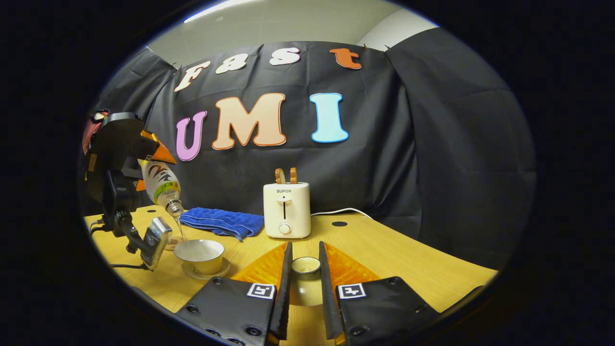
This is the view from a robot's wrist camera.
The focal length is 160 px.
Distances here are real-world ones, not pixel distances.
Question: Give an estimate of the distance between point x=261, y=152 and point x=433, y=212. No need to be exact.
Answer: Around 86 centimeters.

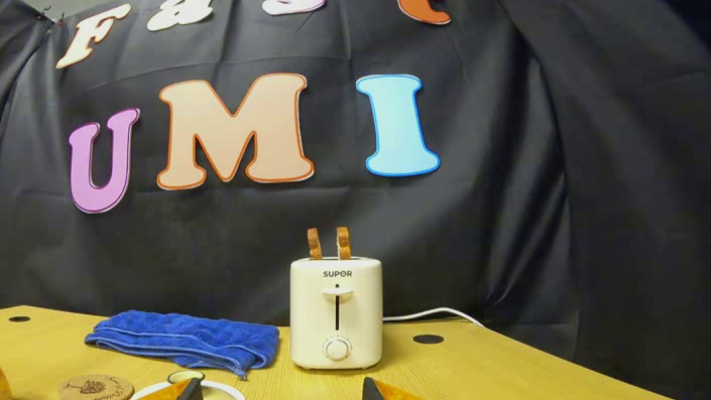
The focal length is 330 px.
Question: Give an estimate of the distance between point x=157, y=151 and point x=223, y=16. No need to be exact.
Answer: Around 53 centimeters.

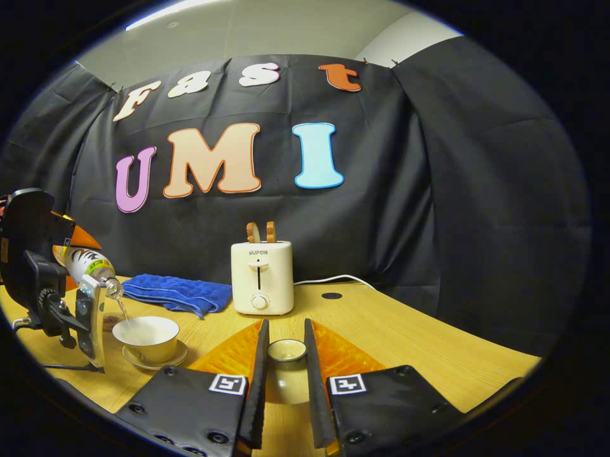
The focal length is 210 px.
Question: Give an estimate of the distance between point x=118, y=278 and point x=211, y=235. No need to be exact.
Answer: Around 48 centimeters.

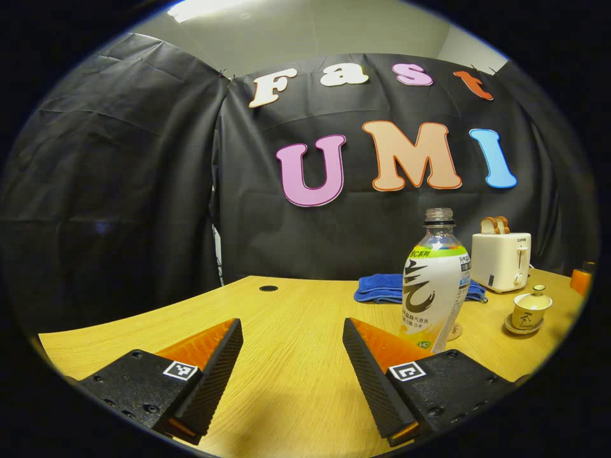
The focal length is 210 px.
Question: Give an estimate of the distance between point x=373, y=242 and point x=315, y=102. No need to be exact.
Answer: Around 76 centimeters.

